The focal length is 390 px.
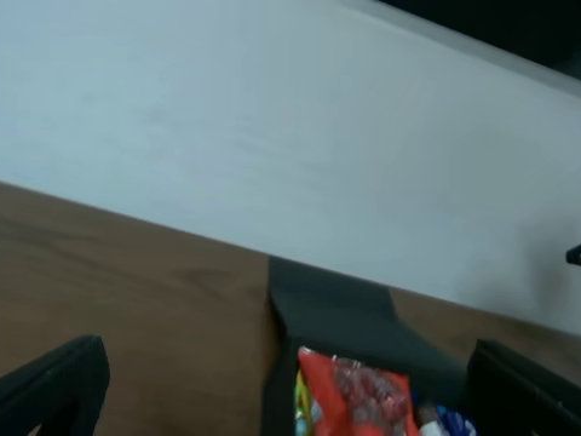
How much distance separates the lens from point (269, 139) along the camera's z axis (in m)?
0.560

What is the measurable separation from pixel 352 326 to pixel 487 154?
34.0 centimetres

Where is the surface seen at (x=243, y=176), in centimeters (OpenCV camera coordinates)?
(-6.9, -6.1, 57.9)

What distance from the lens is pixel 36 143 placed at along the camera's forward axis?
1.756 feet

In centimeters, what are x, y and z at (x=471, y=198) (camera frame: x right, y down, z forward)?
(28.5, -3.2, 62.2)

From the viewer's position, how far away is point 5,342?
0.338 meters

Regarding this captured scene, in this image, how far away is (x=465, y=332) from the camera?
24.12 inches

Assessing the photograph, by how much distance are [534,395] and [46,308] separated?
1.398 feet

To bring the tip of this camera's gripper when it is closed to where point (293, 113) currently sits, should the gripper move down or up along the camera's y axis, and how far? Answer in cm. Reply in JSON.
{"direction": "up", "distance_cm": 18.0}

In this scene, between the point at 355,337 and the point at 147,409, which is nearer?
the point at 147,409

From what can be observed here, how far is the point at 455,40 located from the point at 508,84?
4.12 inches

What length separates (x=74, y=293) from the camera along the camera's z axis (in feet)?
1.346

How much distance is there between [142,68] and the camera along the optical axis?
1.671 ft

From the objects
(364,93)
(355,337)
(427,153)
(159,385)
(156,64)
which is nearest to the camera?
(159,385)

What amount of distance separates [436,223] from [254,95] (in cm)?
34.8

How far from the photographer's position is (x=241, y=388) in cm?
38.4

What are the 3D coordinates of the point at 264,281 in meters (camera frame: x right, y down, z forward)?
(-0.036, 0.088, 0.545)

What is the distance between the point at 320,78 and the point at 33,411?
52.1 centimetres

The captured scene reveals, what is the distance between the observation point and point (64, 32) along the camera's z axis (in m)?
0.485

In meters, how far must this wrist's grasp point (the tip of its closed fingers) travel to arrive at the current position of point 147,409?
0.296

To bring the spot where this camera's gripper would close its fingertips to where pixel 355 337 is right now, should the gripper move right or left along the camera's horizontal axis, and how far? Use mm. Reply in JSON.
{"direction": "right", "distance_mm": 71}

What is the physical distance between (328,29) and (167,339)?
0.422 m

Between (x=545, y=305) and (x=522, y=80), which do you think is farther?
(x=545, y=305)

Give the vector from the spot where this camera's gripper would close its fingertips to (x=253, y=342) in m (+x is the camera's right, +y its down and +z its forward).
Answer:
(-0.039, 0.106, 0.347)

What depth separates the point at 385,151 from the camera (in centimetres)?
58.1

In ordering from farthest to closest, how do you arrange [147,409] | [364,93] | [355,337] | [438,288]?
[438,288] > [364,93] > [355,337] > [147,409]

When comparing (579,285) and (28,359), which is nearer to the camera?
(28,359)
